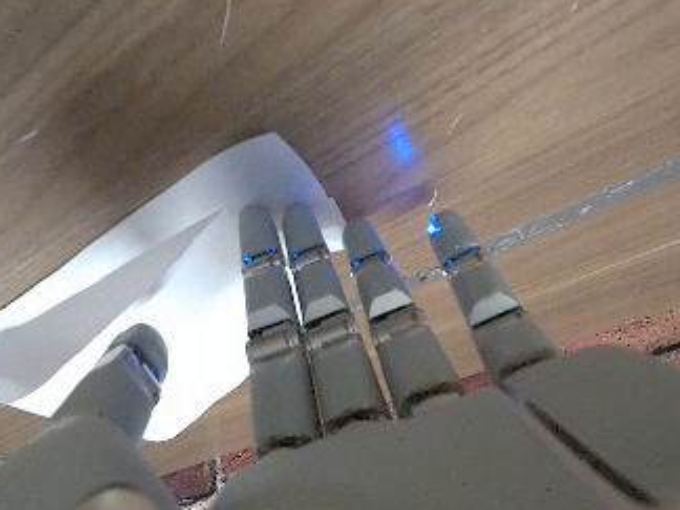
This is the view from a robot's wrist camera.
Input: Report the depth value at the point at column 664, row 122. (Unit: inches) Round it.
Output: 7 inches
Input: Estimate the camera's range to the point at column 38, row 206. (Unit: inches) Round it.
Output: 5 inches
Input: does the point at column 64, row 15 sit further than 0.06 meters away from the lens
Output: yes
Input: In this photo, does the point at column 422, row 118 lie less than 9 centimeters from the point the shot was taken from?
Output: no
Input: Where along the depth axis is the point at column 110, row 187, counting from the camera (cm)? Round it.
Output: 12 centimeters
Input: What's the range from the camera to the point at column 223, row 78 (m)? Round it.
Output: 0.11 meters
